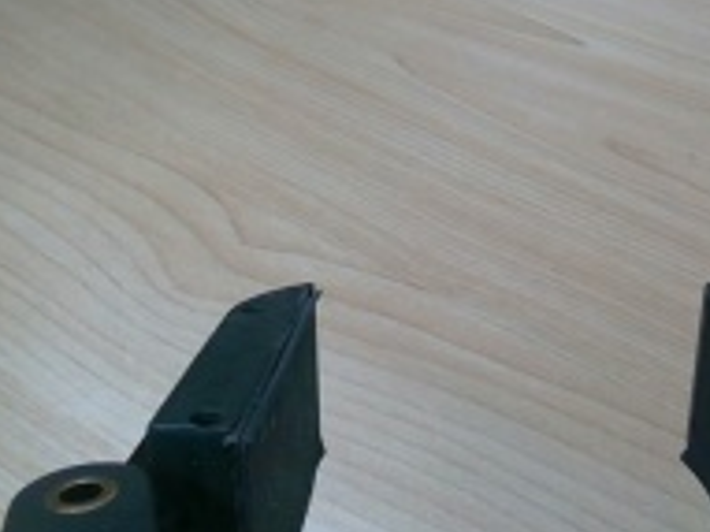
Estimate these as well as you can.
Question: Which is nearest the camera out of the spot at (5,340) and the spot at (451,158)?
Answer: spot at (5,340)

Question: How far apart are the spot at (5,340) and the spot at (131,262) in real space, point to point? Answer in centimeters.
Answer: 4.1

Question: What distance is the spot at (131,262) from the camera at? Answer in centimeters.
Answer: 25.2

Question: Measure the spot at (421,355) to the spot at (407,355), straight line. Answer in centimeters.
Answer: 0.4

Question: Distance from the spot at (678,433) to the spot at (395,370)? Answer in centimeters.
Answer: 7.5

